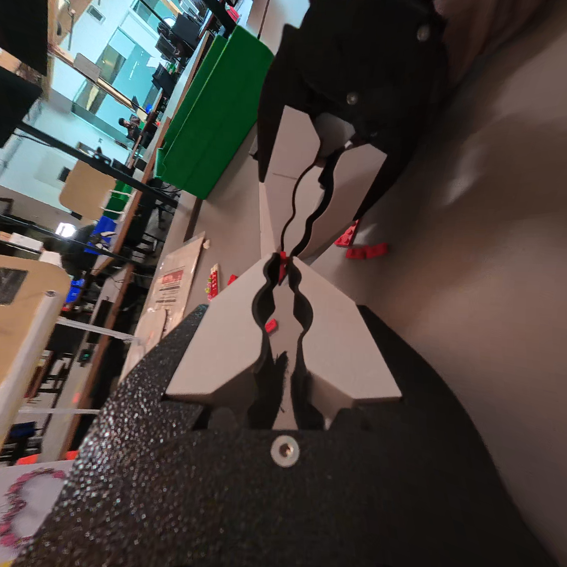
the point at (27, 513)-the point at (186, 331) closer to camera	The point at (186, 331)
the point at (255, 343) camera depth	7.9 centimeters
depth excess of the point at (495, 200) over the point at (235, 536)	10.5 centimeters
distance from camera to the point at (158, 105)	447.8 centimeters
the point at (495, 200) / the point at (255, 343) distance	16.5 centimeters
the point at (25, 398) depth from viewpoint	278.7 centimeters
